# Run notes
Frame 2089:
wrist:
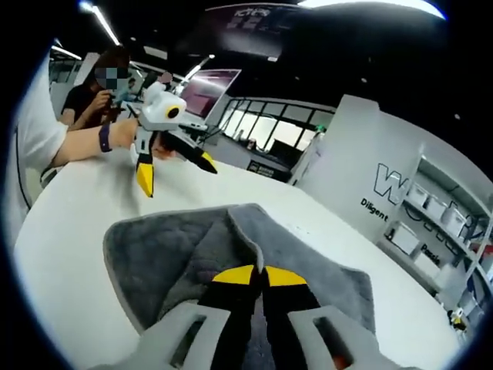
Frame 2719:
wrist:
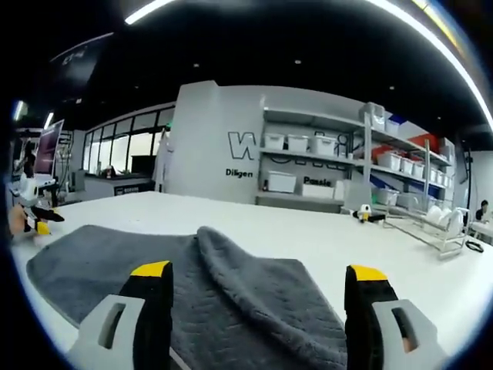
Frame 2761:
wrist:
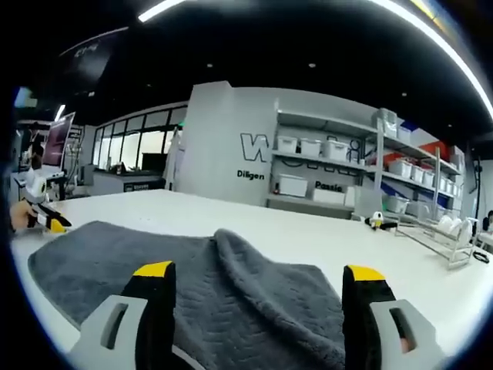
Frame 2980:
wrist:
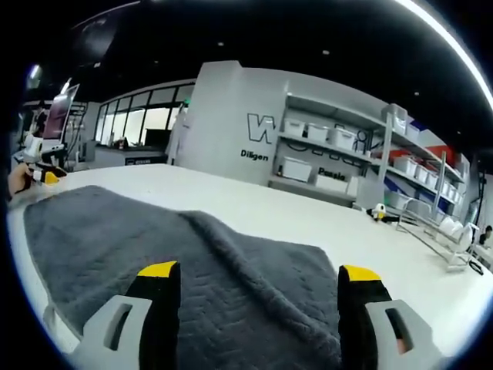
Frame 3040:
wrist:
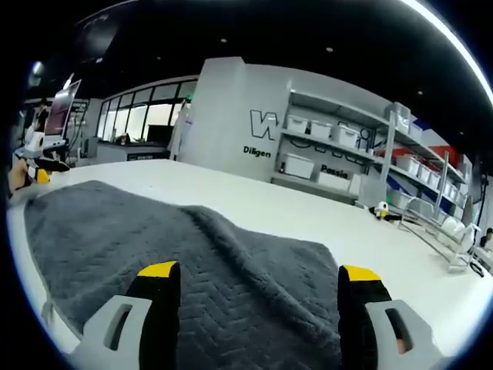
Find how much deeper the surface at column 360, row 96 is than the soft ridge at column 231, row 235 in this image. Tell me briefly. Close to 1795mm.
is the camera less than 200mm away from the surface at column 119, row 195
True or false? False
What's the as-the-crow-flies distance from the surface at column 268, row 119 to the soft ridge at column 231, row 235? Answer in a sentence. They're about 2554mm apart.
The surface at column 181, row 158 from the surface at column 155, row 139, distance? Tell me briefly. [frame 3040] roughly 1460mm
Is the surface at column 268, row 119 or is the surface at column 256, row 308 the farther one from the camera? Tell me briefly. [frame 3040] The surface at column 268, row 119, by depth.
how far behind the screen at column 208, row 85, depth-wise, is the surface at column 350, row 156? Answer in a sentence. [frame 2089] Depth difference is 1811mm.
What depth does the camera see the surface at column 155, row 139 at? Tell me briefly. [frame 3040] About 3258mm.
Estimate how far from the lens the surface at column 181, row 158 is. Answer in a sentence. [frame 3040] The camera is 2654mm from the surface at column 181, row 158.
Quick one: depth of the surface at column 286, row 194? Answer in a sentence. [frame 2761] The surface at column 286, row 194 sits about 2231mm away.
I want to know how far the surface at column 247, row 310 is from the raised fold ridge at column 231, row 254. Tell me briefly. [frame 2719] 149mm or so.
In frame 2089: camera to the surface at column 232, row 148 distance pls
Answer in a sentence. It's 2588mm away.
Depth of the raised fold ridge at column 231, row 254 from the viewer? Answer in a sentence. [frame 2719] It's about 305mm away.
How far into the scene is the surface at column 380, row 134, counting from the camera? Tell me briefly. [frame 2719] 1889mm from the camera.
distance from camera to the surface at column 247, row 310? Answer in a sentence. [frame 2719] The depth is 162mm.
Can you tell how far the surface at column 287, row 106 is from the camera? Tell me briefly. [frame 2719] About 2493mm.
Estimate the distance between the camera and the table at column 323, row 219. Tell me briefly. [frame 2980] 546mm or so.
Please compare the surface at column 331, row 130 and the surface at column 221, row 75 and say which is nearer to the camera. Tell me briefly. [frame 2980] The surface at column 331, row 130, I think.
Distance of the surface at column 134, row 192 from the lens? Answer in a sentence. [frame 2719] The depth is 2014mm.
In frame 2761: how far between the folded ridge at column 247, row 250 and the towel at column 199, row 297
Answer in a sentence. I'd say 134mm.
